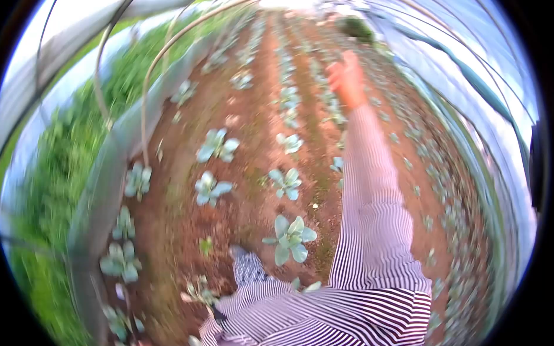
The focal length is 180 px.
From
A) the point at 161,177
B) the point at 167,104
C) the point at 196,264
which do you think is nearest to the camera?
the point at 196,264

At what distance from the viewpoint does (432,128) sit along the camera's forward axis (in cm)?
254.8

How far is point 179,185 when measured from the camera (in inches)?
52.87

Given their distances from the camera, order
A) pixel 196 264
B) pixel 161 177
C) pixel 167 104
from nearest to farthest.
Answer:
pixel 196 264, pixel 161 177, pixel 167 104

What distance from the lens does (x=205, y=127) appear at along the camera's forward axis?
5.530ft

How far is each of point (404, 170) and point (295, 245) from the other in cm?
168.1

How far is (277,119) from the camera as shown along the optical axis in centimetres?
186.1

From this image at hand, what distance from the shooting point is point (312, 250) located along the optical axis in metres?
1.330

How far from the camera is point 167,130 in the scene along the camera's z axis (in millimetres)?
1480

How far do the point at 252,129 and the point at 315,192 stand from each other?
2.891ft

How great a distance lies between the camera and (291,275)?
117.9 centimetres

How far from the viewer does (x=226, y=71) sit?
2185 millimetres

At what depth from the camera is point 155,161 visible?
1.292 m

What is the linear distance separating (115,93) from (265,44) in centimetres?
292.3

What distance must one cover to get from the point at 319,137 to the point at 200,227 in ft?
4.976

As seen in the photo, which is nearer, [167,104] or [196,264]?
[196,264]

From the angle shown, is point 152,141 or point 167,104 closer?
point 152,141

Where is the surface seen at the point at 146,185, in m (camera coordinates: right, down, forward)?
(-0.966, 0.103, 1.086)

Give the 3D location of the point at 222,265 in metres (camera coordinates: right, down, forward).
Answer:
(-0.370, 0.653, 1.107)

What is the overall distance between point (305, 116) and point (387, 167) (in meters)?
1.933

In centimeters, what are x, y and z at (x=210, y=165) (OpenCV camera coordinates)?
(-57.1, -6.6, 148.3)

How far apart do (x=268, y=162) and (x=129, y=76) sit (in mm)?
1716
